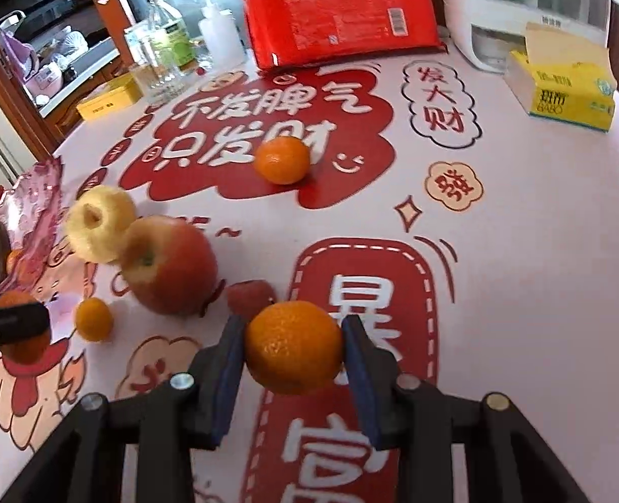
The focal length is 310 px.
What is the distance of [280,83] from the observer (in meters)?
0.39

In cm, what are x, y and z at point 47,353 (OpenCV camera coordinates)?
(-24.2, 9.9, 19.9)

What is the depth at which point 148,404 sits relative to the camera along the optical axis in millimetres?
65

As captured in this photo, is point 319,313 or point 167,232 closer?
point 319,313

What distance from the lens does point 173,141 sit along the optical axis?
0.35m

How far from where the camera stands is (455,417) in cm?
7.0

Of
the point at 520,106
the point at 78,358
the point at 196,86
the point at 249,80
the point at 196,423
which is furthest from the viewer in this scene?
the point at 196,86

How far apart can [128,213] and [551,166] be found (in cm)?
39.0

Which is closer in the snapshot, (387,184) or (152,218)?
(152,218)

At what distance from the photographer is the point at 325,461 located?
0.14m

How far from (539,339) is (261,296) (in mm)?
174

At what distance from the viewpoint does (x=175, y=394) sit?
7.0 centimetres

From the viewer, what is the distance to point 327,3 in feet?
1.06

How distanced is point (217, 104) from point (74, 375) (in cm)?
37.7

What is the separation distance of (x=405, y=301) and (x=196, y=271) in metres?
0.13

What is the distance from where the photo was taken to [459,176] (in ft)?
0.76

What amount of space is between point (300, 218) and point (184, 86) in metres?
0.41

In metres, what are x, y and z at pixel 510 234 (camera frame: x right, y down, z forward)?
(0.147, -0.011, 0.191)

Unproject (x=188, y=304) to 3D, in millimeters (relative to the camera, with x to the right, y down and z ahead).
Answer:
(-76, 34, 183)

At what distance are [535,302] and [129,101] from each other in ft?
2.27

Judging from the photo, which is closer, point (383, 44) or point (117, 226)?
point (117, 226)

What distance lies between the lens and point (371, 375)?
0.09 m

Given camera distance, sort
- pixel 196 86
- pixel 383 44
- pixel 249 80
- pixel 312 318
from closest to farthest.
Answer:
pixel 312 318
pixel 383 44
pixel 249 80
pixel 196 86
